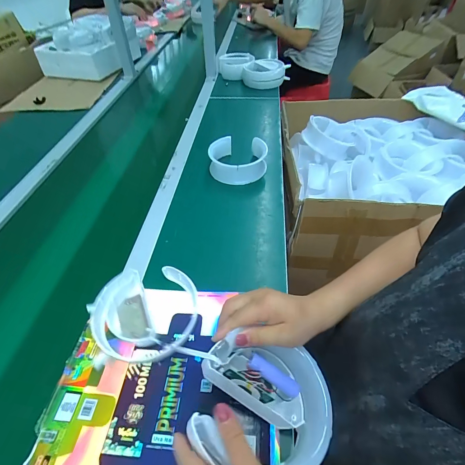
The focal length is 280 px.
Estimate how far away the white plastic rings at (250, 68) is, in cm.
110.3
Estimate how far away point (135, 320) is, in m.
0.420
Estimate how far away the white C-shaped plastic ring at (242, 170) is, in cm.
68.8
